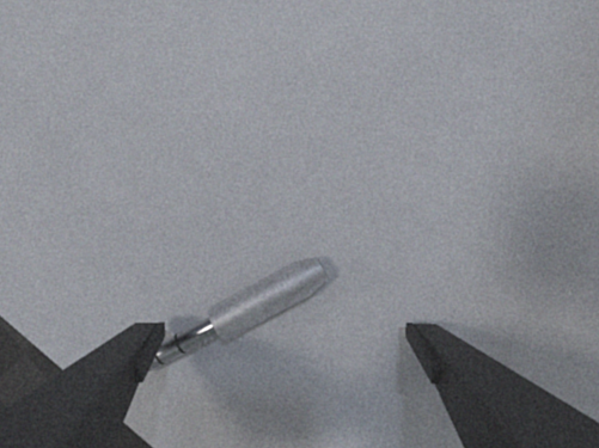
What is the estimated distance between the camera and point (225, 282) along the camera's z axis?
0.469 ft

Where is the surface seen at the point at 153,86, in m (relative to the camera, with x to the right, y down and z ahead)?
(-0.047, -0.044, 0.141)

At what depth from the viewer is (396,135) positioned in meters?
0.139

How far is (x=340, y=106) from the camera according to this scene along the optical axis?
0.139 meters

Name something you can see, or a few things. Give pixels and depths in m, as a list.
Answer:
- plug [248, 307]: 0.132 m

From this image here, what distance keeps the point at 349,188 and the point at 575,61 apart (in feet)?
0.247

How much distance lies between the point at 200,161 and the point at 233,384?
0.071m

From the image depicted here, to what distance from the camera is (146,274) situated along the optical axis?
14.4 cm

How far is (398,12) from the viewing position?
13.7cm

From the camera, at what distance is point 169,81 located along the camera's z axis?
0.462ft

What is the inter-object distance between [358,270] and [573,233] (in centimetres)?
6.3

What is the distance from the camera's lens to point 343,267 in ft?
0.464

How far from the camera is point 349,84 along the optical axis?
0.455 feet

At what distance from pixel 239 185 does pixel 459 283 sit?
0.073m

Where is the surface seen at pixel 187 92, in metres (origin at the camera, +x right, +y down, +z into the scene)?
(-0.036, -0.042, 0.141)
